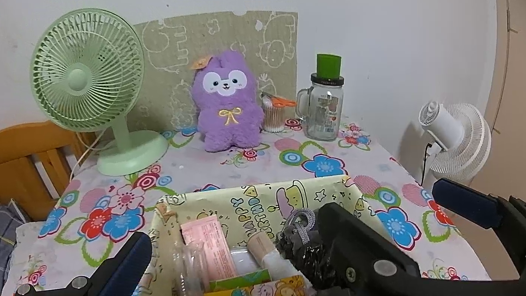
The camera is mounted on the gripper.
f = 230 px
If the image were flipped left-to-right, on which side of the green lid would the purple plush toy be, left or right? right
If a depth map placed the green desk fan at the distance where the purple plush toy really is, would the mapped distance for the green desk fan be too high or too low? too high
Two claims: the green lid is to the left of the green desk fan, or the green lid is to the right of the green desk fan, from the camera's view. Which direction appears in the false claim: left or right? left
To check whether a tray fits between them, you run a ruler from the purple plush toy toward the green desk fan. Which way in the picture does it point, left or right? left
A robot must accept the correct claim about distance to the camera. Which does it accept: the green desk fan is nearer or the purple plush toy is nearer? the green desk fan is nearer
